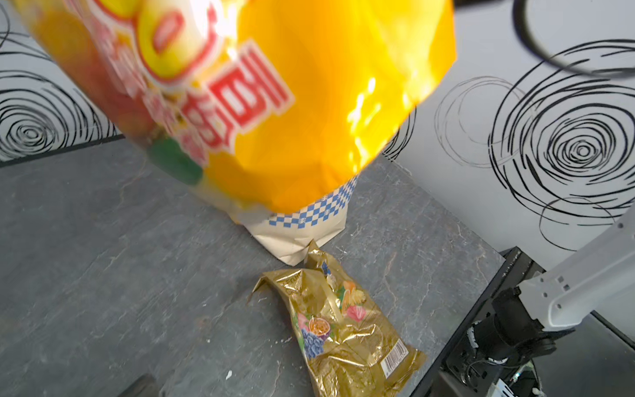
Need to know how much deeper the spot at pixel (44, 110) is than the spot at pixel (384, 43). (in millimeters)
457

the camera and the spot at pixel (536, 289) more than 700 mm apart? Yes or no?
no

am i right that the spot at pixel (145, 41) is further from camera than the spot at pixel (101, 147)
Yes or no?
no

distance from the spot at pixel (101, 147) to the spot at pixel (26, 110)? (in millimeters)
124

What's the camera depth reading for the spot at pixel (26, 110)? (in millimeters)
507

